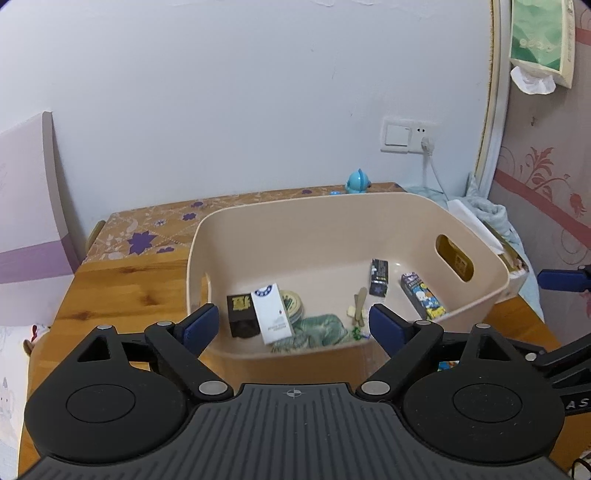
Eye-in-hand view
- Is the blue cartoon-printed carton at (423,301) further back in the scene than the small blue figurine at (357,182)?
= No.
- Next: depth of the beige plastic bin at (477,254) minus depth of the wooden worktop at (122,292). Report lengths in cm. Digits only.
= -8.8
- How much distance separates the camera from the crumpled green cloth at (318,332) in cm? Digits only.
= 23.9
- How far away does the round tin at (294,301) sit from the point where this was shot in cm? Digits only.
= 31.2
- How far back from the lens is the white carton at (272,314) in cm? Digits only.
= 27.5
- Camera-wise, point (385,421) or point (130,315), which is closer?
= point (385,421)
